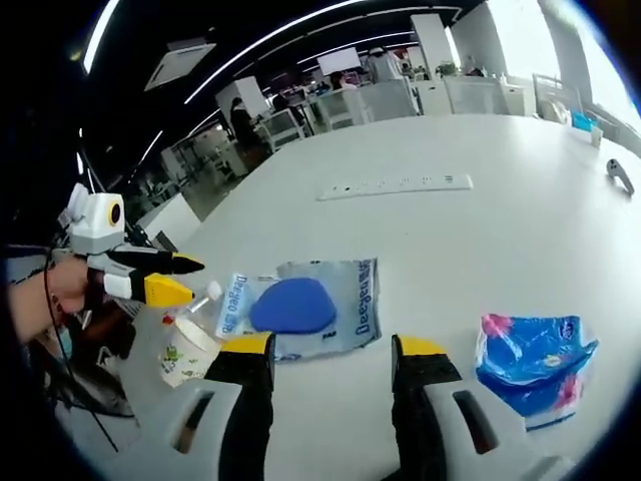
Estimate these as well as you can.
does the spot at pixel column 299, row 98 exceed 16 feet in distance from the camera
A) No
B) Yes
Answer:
A)
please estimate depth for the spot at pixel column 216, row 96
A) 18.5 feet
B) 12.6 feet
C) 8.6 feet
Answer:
B)
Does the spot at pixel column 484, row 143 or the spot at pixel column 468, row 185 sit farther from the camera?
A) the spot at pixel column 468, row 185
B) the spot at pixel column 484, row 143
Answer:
B)
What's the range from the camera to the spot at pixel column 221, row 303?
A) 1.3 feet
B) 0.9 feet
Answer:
B)
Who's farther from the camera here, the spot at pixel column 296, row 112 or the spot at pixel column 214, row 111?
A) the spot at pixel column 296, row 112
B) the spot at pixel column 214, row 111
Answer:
B)
